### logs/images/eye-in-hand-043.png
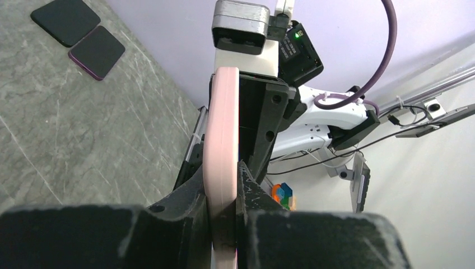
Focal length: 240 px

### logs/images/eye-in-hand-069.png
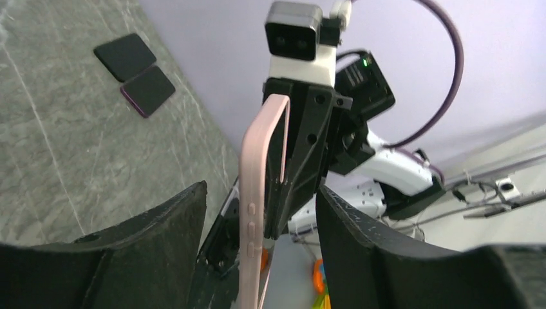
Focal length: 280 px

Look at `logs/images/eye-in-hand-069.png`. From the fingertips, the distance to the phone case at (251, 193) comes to 0.8 inches.
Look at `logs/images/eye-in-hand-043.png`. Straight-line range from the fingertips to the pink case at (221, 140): 2.4 inches.
